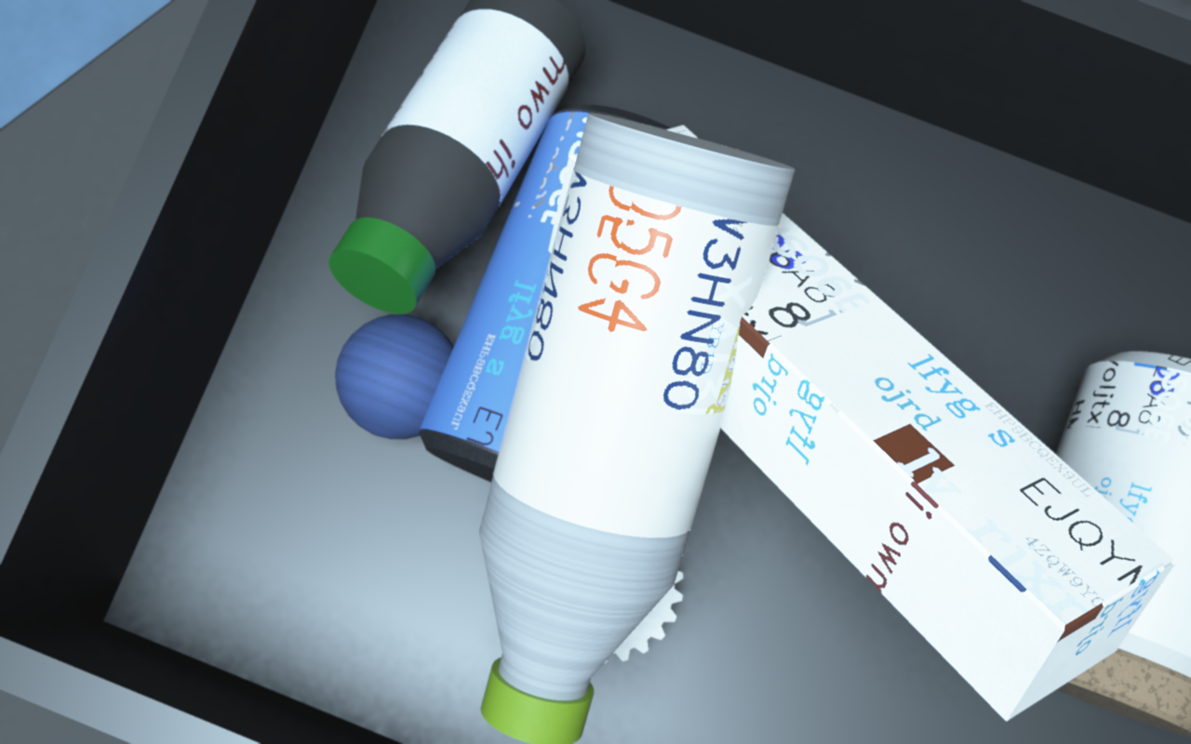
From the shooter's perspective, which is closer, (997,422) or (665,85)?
(997,422)

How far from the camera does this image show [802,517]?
543 millimetres

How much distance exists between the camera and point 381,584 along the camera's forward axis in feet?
1.77

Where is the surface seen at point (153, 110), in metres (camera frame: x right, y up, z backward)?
(-0.161, 0.096, -0.566)

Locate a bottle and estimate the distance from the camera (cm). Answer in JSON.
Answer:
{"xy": [456, 146], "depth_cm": 47.6}

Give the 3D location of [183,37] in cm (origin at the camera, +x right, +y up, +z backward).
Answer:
(-15.2, 12.3, -57.0)

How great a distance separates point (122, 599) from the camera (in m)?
0.54

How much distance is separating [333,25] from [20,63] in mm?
790

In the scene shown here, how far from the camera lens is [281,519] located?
1.776ft

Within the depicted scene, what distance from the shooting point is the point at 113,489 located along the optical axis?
491 millimetres

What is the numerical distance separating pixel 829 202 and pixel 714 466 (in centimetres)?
10.5

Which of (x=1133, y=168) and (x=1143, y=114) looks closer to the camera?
(x=1143, y=114)

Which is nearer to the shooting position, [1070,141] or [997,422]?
[997,422]

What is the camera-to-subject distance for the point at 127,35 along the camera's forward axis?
57.1 cm

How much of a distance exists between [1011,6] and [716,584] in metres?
0.22

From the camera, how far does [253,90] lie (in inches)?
18.70

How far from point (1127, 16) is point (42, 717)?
0.42m

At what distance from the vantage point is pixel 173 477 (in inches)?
21.39
